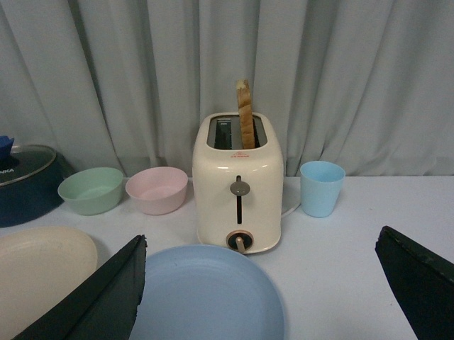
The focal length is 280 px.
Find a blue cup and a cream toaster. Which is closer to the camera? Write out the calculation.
Blue cup: at (319, 184), depth ≈ 46.8 cm
Cream toaster: at (238, 180), depth ≈ 35.3 cm
Comparison: 35.3 < 46.8
Closer to the camera: cream toaster
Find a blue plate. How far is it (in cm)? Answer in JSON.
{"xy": [206, 292], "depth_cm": 37.3}
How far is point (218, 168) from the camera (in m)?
0.361
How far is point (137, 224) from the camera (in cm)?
50.7
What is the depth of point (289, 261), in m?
0.425
